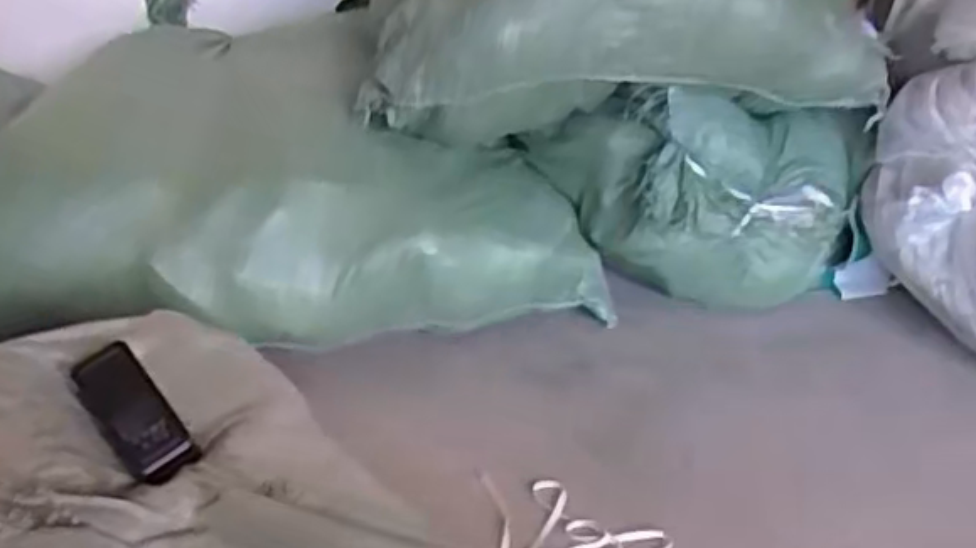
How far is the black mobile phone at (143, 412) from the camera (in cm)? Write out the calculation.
Edges: (90, 354), (174, 476)
True size across the line of sight: about 13.0 cm
Size in pixels = sqrt((174 - 90)^2 + (476 - 354)^2) = 148 px
Focal length: about 1010 px
Depth = focal length * true size / size in pixels = 1010 * 13.0 / 148 = 88.7 cm
